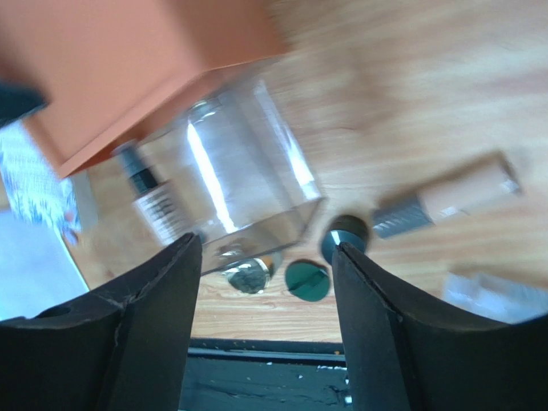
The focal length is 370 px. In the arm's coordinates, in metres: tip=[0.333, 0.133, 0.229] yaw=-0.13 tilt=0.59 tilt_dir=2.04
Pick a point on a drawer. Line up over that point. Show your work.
Drawer: pixel (233, 180)
Where the gripper would land: (353, 134)
Offset right in the picture ≈ -0.124 m
Offset up in the picture ≈ -0.060 m
Picture right, in the arm's axes = (cos(yaw), sin(yaw)) = (cos(-0.13), sin(-0.13)) = (0.992, -0.130)
Picture up, in the arm's axes = (-sin(yaw), cos(yaw)) = (0.130, 0.992)
Move = offset right * picture right + offset up * picture up = -0.124 * (0.992, -0.130) + (-0.060) * (0.130, 0.992) = (-0.131, -0.043) m
Goal = tip + move = (0.333, 0.133) + (-0.131, -0.043) = (0.202, 0.090) m
Length of the move = sqrt((-0.131)^2 + (-0.043)^2) = 0.138 m
Lined up already (within 0.02 m)? 0.138 >= 0.02, so no
